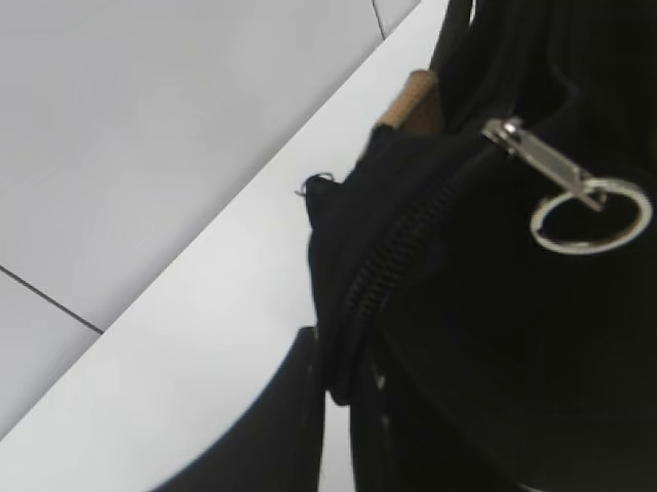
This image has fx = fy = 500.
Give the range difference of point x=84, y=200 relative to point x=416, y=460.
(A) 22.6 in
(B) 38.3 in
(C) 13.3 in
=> (C)
